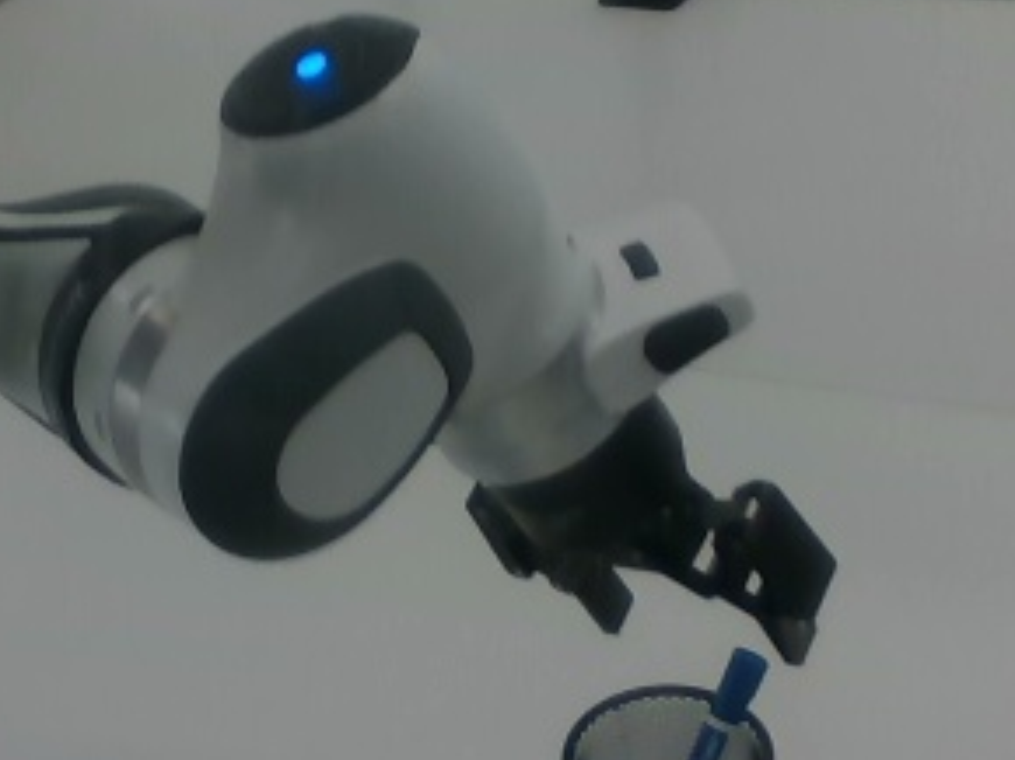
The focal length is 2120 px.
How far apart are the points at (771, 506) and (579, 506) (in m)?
0.077
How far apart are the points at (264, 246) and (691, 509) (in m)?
0.238
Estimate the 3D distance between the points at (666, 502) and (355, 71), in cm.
23.2
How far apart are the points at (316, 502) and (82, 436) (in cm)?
9.9
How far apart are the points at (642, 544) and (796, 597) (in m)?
0.063
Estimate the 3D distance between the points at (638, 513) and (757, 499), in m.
0.046
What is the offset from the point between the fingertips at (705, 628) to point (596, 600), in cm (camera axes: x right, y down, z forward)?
-4.6, -1.1, 1.2
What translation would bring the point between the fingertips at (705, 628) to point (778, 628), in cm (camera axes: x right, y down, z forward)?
2.1, -0.5, -5.3
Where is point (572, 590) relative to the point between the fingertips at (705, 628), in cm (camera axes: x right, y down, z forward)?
-5.7, -1.6, 0.3
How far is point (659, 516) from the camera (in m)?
0.830
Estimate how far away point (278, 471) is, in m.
0.684
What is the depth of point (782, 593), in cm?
83.3
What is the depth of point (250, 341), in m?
0.681
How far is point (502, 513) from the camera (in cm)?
89.7
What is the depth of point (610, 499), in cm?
80.6
